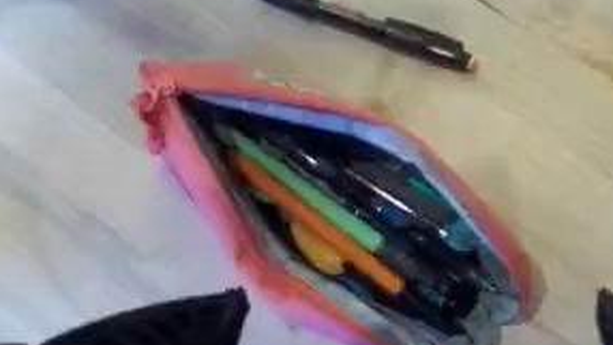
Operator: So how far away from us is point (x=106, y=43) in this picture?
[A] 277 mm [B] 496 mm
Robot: B
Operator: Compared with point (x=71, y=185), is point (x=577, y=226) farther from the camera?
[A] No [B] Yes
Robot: A
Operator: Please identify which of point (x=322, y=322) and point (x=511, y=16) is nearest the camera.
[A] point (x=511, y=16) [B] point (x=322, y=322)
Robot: B
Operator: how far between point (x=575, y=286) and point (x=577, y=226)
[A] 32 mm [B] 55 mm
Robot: A
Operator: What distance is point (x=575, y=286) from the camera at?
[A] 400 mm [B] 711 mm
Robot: A
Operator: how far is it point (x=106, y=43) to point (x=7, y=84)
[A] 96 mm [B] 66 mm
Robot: B
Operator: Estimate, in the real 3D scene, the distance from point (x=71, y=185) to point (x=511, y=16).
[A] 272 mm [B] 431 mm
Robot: A
